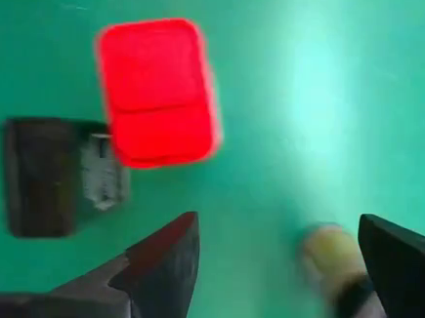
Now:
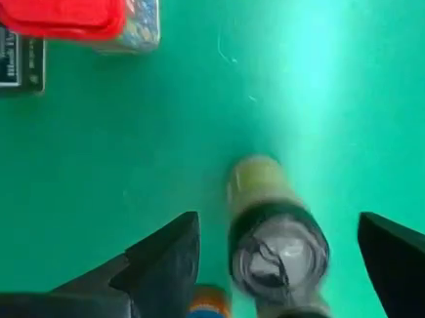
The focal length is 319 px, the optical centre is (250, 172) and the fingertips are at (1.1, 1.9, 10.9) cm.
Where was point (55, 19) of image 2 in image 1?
[162, 154]
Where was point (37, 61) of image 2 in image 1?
[123, 179]
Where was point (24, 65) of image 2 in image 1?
[115, 183]
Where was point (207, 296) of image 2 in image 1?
out of view
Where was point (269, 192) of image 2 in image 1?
[356, 265]
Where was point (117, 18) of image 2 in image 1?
[212, 143]
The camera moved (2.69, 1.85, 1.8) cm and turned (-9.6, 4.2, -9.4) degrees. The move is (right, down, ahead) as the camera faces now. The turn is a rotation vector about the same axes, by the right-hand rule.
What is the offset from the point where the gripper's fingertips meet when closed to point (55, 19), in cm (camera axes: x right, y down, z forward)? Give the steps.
In image 1: (162, 154)
Lens distortion: small
Corrected for the turn = (162, 154) rotated by (9.6, -4.2, 9.4) degrees = (142, 81)
Shift in x = 142 - 55 = 87 px
Pixels from centre = 142 - 250 = -108 px
Depth = (focal length · move right - pixels from centre · move ahead) / shift = (319 · 2.69 - (-108) · 1.8) / 87 = (858.11 - (-194.4)) / 87 = 1052.51 / 87 = 12.1 cm
Right of the camera = (x - centre x) · depth / focal length = (55 - 250) · 12.1 / 319 = -7.4 cm
Down from the camera = (y - centre y) · depth / focal length = (19 - 172) · 12.1 / 319 = -5.8 cm
Offset = (right, down, depth) - fingertips = (-7.4, -5.8, 12.1) - (1.1, 1.9, 10.9) = (-8.5, -7.7, 1.2) cm
Is that point where the fingertips would close? no
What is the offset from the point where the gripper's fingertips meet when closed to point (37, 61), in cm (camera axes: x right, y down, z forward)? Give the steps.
In image 1: (123, 179)
Lens distortion: small
Corrected for the turn = (123, 179) rotated by (9.6, -4.2, 9.4) degrees = (98, 101)
Shift in x = 98 - 37 = 61 px
Pixels from centre = 98 - 250 = -152 px
Depth = (focal length · move right - pixels from centre · move ahead) / shift = (319 · 2.69 - (-152) · 1.8) / 61 = (858.11 - (-273.6)) / 61 = 1131.71 / 61 = 18.6 cm
Right of the camera ≈ -12.7 cm
Down from the camera ≈ -6.5 cm
Offset = (right, down, depth) - fingertips = (-12.7, -6.5, 18.6) - (1.1, 1.9, 10.9) = (-13.8, -8.4, 7.7) cm
Is that point where the fingertips would close? no
